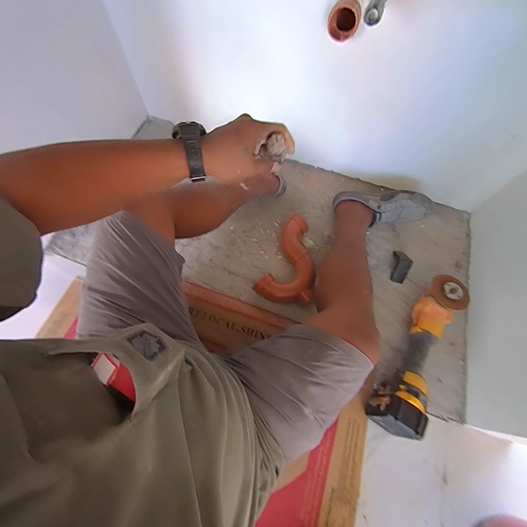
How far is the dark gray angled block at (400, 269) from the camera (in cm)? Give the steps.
Edge pixels: (403, 252), (399, 284)
Real span: about 8.9 cm
Span in pixels = sqrt((403 - 399)^2 + (284 - 252)^2) = 32 px
Focal length: about 250 px
Depth = focal length * real span / span in pixels = 250 * 8.9 / 32 = 69.5 cm
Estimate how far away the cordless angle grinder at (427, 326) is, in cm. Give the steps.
Edge pixels: (444, 274), (390, 434)
Real span: about 39.7 cm
Span in pixels = sqrt((444 - 390)^2 + (434 - 274)^2) = 169 px
Depth = focal length * real span / span in pixels = 250 * 39.7 / 169 = 58.7 cm
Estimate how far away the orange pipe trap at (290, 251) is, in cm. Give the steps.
Edge pixels: (303, 218), (264, 298)
Real span: about 24.8 cm
Span in pixels = sqrt((303 - 264)^2 + (298 - 218)^2) = 89 px
Depth = focal length * real span / span in pixels = 250 * 24.8 / 89 = 69.7 cm
